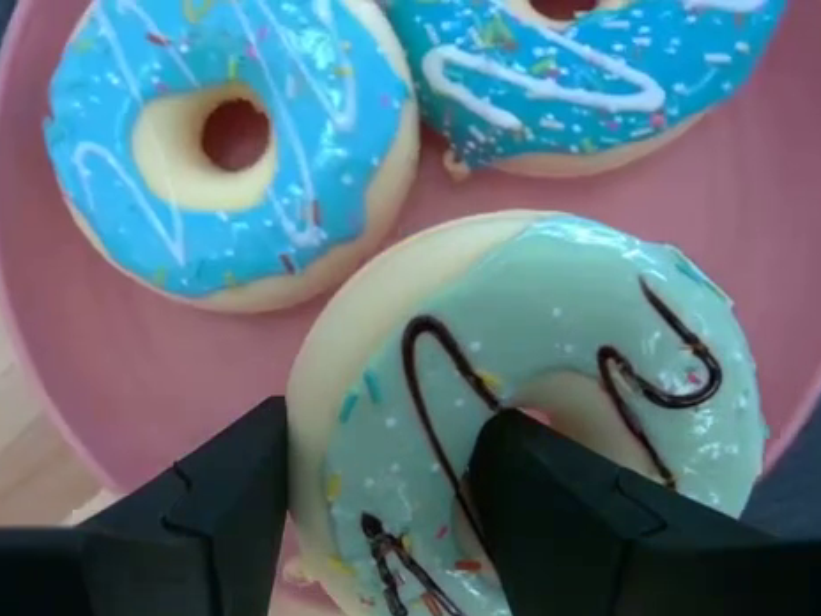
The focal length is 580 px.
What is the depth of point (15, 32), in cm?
13.4
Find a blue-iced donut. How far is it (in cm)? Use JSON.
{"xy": [239, 239], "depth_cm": 12.3}
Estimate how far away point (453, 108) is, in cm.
12.9
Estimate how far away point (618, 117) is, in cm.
11.9
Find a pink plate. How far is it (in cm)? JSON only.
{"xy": [754, 193], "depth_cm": 13.5}
